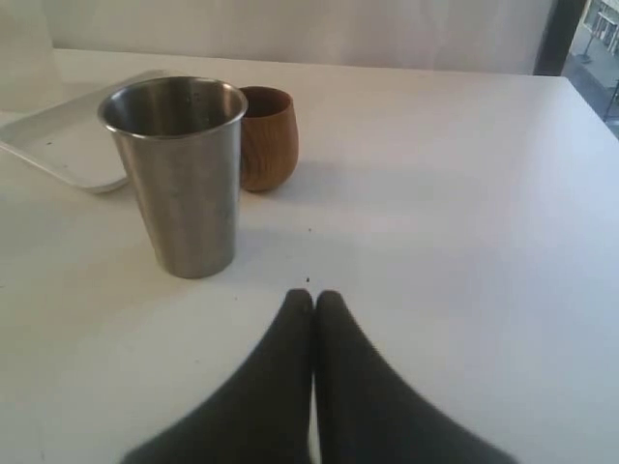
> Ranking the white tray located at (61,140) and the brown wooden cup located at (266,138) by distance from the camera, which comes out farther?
The white tray
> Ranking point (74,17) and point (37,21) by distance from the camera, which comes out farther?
Point (74,17)
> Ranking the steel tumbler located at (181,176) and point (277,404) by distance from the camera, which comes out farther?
The steel tumbler located at (181,176)
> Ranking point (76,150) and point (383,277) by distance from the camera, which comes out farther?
Point (76,150)
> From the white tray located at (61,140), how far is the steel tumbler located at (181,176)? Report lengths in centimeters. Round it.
30cm
